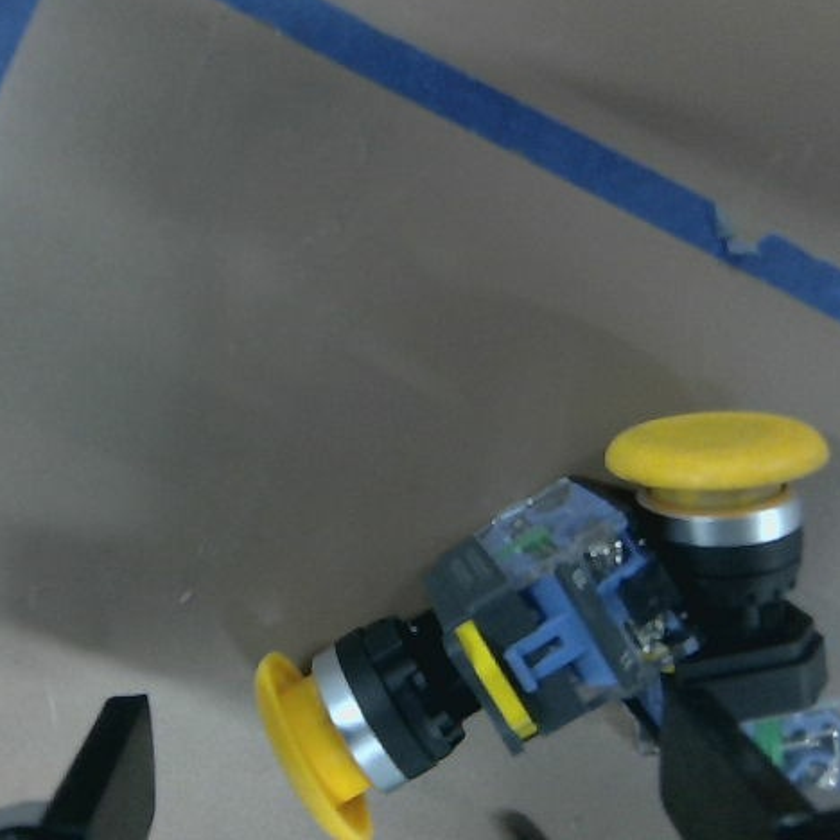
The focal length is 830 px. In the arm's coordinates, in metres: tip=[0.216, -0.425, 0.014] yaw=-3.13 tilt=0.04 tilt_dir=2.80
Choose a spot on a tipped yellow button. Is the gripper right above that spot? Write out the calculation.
Tipped yellow button: pixel (472, 668)
Spot straight below the gripper: (399, 710)
Error right in the picture ~ 0.011 m
Error up in the picture ~ 0.013 m
Picture right, in the arm's axes = (cos(yaw), sin(yaw)) = (cos(-3.13), sin(-3.13)) = (-1.000, -0.012)
Picture up, in the arm's axes = (-sin(yaw), cos(yaw)) = (0.012, -1.000)
Move = error right * picture right + error up * picture up = 0.011 * (-1.000, -0.012) + 0.013 * (0.012, -1.000) = (-0.011, -0.013) m
Target = tip + move = (0.216, -0.425) + (-0.011, -0.013) = (0.205, -0.438) m
Distance to move = sqrt((-0.011)**2 + (-0.013)**2) = 0.017 m
Lined up (within 0.02 m)? 0.017 < 0.02, so yes
